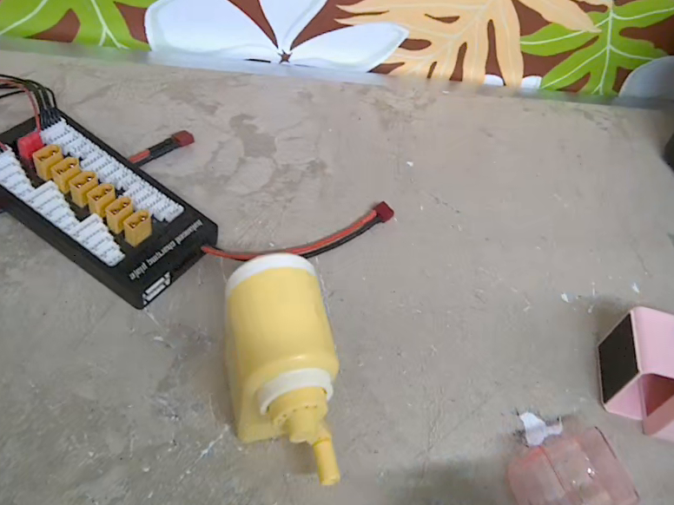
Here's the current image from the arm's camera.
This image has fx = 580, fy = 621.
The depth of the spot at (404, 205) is 46.2 cm.
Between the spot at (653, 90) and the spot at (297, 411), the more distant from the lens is the spot at (653, 90).
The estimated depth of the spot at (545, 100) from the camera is 60.0 cm.
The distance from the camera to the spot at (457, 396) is 36.9 cm.
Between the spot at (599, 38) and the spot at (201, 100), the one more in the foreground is the spot at (201, 100).
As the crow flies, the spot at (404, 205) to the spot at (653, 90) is 40.8 cm.
